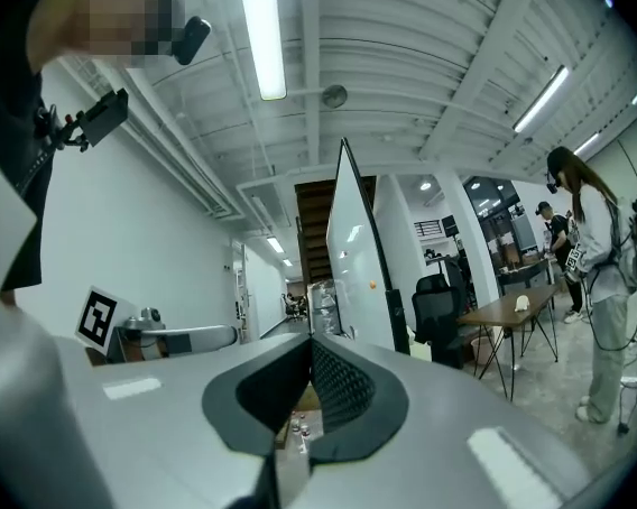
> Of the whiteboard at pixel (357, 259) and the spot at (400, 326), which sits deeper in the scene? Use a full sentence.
Between the whiteboard at pixel (357, 259) and the spot at (400, 326), the object deeper in the scene is the whiteboard at pixel (357, 259).
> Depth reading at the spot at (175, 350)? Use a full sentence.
From where the picture was taken, the spot at (175, 350) is about 0.4ft away.
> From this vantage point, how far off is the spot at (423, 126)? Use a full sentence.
In this image, the depth of the spot at (423, 126) is roughly 5.4ft.
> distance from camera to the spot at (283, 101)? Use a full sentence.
Looking through the camera, the spot at (283, 101) is about 4.1ft away.
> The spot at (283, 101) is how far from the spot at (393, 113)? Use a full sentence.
The distance from the spot at (393, 113) to the spot at (283, 101) is 3.9ft.
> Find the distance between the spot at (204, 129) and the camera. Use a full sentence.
The range from the camera to the spot at (204, 129) is 4.2ft.
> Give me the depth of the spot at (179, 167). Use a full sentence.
From the lens, the spot at (179, 167) is about 4.7ft away.
